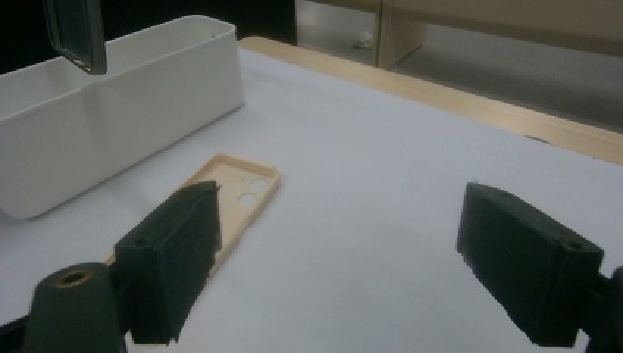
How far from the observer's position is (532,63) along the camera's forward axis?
1.917 m

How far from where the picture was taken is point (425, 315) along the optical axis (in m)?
0.207

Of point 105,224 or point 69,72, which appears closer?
point 105,224

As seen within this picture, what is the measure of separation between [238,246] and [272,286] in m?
0.046

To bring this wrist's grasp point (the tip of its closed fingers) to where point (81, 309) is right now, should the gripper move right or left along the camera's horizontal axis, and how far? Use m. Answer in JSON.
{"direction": "left", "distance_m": 0.046}

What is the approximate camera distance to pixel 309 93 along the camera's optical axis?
0.428 m

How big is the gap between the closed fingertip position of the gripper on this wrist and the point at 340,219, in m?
0.160

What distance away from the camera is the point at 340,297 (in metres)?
0.219

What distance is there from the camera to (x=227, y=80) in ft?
1.214

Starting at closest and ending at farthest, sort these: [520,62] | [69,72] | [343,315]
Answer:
[343,315] → [69,72] → [520,62]

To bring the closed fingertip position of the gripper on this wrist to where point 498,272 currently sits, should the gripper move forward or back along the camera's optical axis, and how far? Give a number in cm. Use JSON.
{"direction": "back", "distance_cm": 3.1}

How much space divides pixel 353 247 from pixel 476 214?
0.542ft

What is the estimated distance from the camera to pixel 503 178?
291 millimetres

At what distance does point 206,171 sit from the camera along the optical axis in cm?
31.9

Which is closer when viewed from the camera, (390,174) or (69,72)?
(390,174)

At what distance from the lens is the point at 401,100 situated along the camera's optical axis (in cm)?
40.0

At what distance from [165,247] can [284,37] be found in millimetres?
1593

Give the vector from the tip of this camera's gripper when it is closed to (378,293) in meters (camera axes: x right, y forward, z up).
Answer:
(0.038, 0.108, -0.074)

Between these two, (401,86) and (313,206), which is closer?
(313,206)

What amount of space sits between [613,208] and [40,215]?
0.496m

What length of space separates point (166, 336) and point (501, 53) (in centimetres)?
248.2

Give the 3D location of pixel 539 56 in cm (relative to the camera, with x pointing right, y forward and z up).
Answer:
(142.5, 197.1, 74.5)

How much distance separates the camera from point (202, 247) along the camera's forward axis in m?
0.083

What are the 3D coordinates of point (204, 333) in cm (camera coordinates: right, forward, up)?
(-6.9, 20.7, -10.2)

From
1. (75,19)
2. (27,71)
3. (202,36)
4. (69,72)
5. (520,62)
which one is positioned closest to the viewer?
(75,19)

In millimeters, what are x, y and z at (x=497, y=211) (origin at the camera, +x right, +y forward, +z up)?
(48, 81, -9)

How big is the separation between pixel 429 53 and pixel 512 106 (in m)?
1.914
